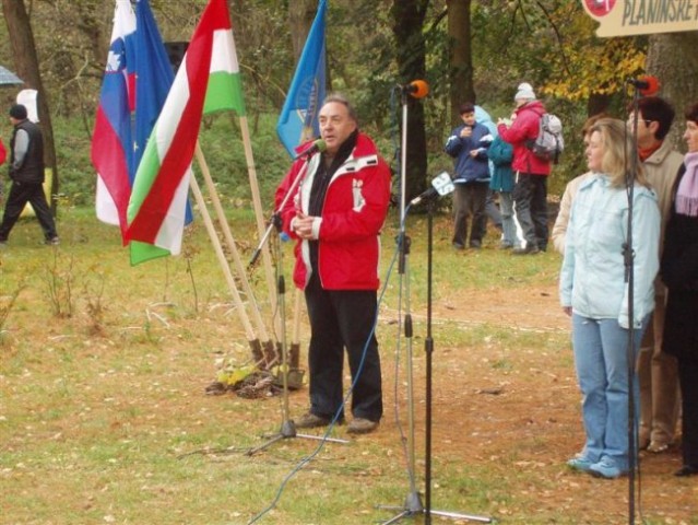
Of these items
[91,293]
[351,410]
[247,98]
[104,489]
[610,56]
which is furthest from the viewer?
[247,98]

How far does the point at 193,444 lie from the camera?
460 inches

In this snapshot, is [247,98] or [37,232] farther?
[247,98]

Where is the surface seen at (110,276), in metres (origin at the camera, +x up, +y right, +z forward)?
(-0.16, -2.85, 22.79)

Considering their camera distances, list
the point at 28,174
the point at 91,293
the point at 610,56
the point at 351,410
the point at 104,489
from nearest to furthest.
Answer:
the point at 104,489, the point at 351,410, the point at 91,293, the point at 28,174, the point at 610,56

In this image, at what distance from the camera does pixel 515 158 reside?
24.2m

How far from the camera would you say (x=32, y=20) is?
42.0 meters

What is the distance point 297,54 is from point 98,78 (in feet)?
57.6

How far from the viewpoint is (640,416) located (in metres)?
10.8

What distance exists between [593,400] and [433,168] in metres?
28.8

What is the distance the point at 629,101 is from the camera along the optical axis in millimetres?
9837

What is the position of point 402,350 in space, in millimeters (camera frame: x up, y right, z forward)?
(-747, 455, 16193)

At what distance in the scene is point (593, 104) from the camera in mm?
38357

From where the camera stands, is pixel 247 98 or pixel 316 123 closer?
pixel 316 123

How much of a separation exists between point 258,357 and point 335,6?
24.9 m

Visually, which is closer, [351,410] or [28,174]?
[351,410]

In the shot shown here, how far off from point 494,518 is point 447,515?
225 millimetres

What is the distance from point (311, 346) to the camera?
11938 millimetres

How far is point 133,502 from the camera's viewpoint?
977 centimetres

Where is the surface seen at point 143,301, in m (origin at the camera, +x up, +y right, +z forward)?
(-0.41, -2.16, 20.05)

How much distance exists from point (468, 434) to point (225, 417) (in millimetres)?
1888

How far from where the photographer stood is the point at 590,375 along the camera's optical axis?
392 inches

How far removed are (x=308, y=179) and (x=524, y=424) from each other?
211 cm
